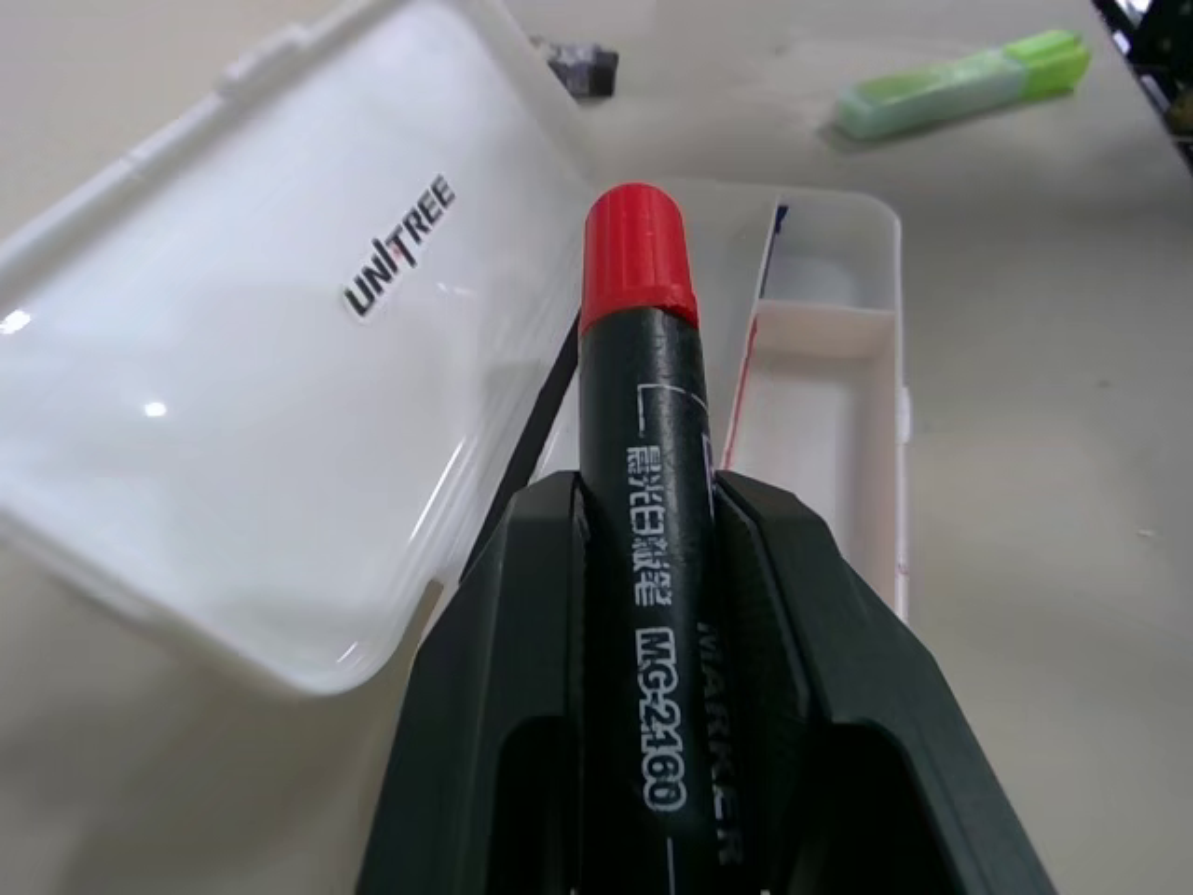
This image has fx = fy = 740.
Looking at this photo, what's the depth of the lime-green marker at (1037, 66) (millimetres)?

292

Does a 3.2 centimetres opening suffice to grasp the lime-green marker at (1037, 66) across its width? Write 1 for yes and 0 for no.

1

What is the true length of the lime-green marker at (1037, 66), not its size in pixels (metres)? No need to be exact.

0.11

